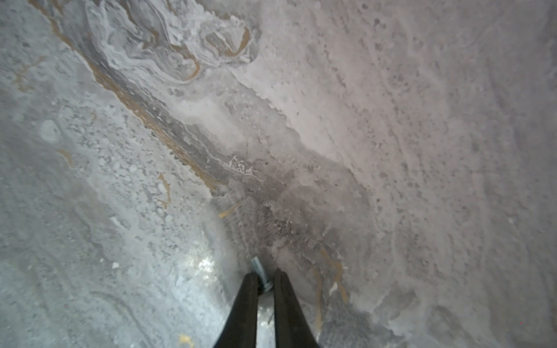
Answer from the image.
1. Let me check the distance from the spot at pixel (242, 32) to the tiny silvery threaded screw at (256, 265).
105 mm
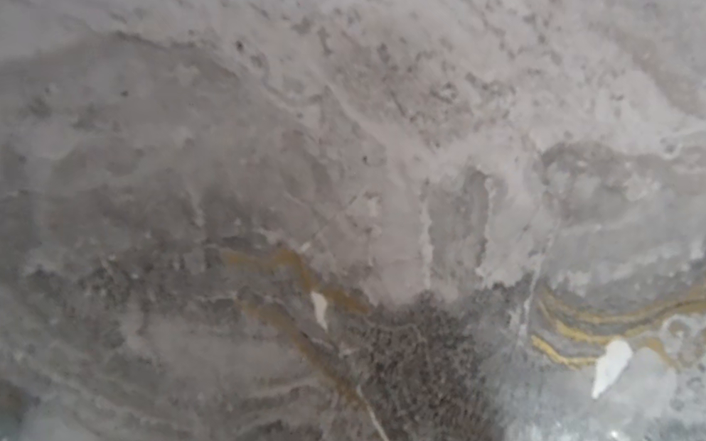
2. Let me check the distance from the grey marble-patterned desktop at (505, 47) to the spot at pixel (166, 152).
62 mm
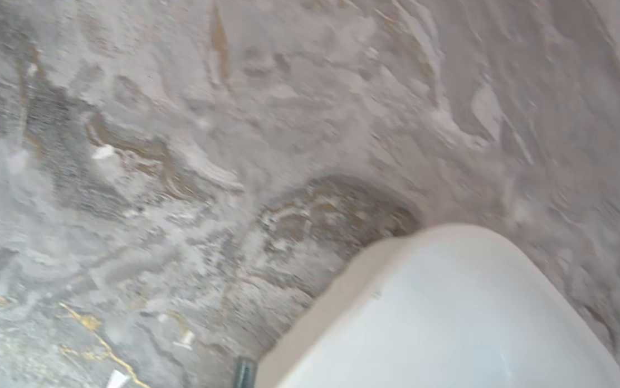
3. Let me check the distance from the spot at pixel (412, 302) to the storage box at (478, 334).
52 mm
